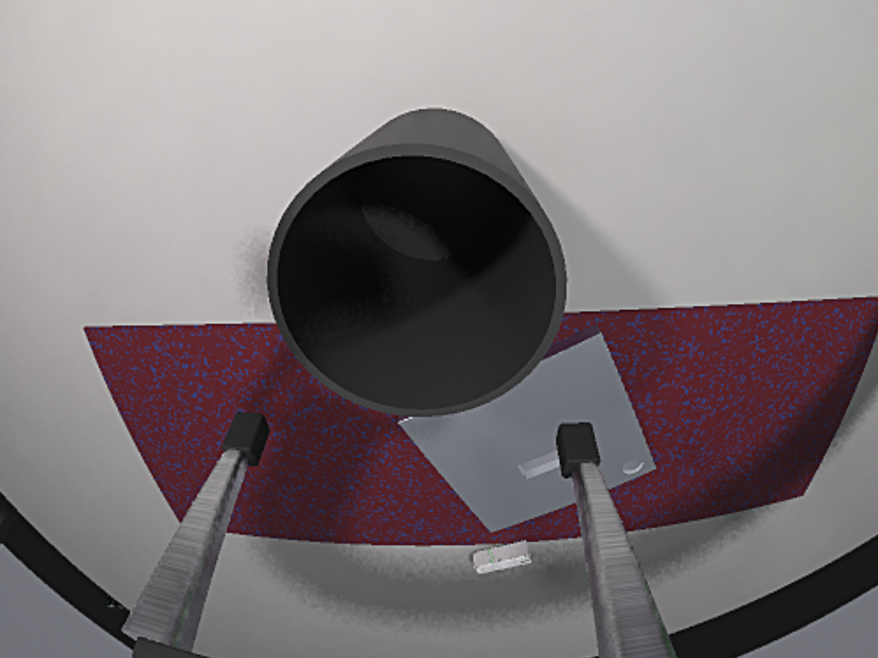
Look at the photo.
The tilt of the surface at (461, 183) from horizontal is 0°.
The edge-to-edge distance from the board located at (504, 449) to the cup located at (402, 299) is 8.1 centimeters.
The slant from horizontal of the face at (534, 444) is 0°.
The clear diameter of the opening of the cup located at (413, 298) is 8.7 centimeters.
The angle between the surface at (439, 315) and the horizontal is 90°.
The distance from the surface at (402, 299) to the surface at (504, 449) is 16.5 centimeters.
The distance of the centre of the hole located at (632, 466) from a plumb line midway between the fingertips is 24.0 centimeters.
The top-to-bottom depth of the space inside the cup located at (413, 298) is 13.8 centimeters.
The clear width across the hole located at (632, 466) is 1.7 centimeters.
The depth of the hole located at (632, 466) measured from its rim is 0.3 centimeters.
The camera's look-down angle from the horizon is 60°.
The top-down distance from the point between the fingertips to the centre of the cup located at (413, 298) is 3.0 centimeters.
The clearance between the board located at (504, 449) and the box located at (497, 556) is 4.2 centimeters.
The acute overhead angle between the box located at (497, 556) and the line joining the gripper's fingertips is 22°.
